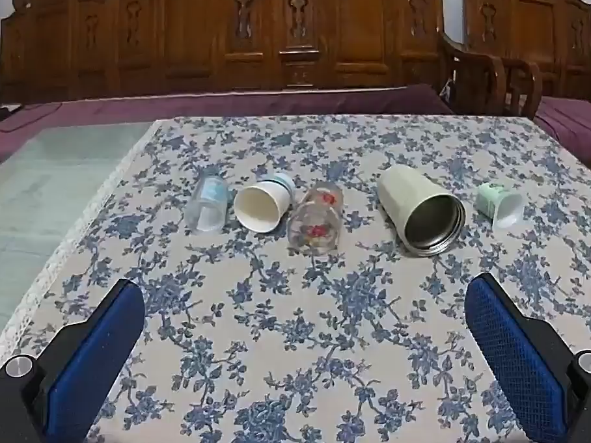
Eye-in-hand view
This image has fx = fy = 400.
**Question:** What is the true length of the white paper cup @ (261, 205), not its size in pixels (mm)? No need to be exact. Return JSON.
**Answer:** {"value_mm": 97}

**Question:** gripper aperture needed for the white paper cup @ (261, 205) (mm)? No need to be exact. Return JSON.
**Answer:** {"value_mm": 65}

